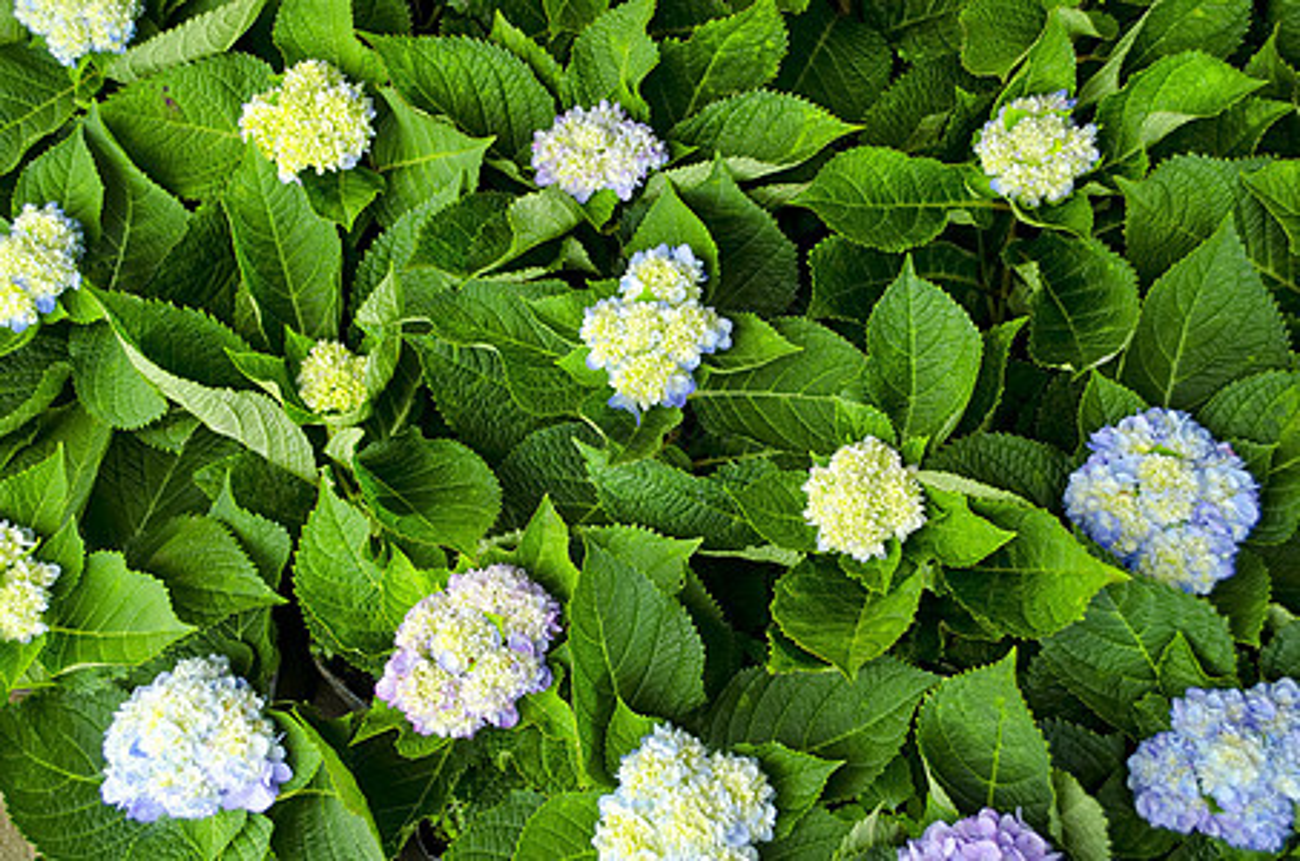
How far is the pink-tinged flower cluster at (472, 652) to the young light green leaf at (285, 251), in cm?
~37.0 cm
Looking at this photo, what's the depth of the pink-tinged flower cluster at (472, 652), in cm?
~112.5 cm
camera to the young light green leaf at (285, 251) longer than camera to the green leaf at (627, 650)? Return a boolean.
True
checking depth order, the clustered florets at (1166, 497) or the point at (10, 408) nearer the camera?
The clustered florets at (1166, 497)
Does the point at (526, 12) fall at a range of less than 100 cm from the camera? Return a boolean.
False
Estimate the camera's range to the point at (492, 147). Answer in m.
~1.323 m
